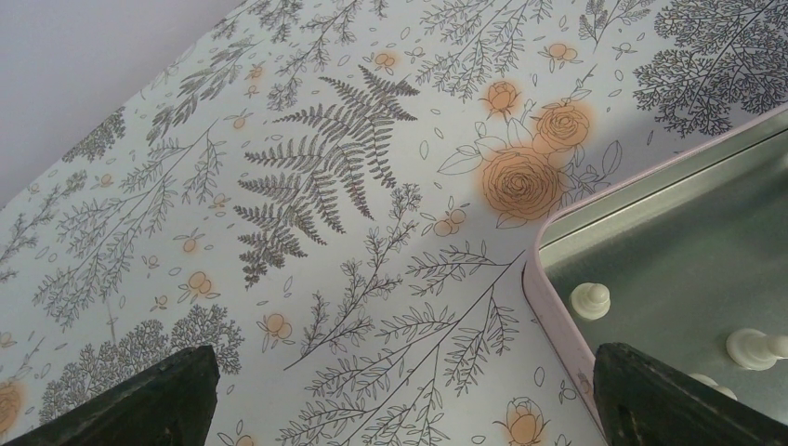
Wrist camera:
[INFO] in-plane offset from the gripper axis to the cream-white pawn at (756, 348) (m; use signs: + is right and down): +0.14, +0.04
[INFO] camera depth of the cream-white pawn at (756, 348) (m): 0.16
